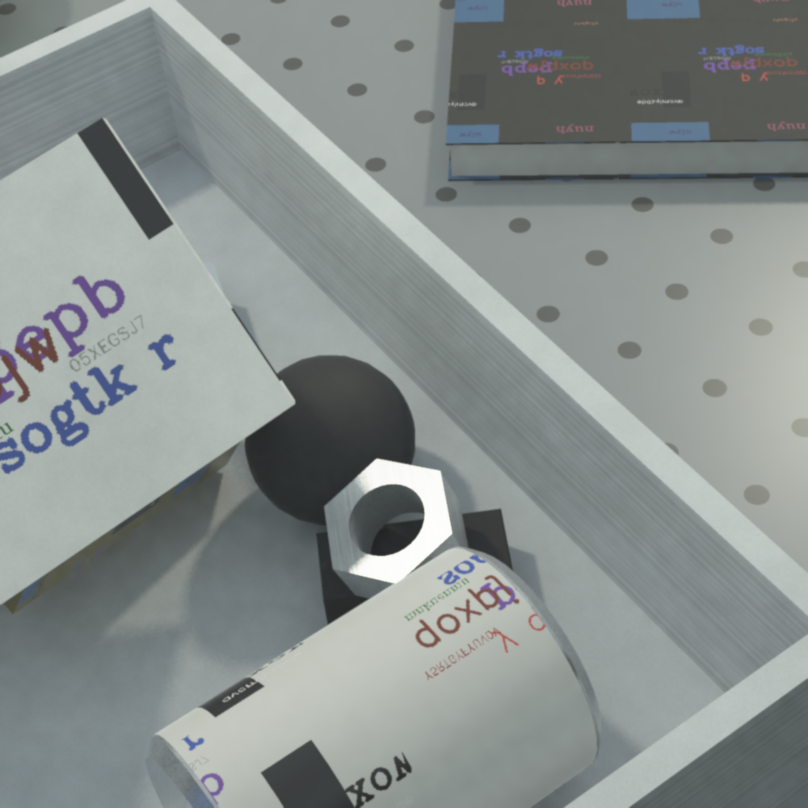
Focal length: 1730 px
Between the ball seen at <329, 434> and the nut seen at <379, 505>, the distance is 27 millimeters.
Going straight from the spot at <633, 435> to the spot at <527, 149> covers 210 millimeters.
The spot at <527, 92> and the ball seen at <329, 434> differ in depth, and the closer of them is the ball seen at <329, 434>.
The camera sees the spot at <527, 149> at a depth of 690 millimeters.
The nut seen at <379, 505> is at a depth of 546 millimeters.
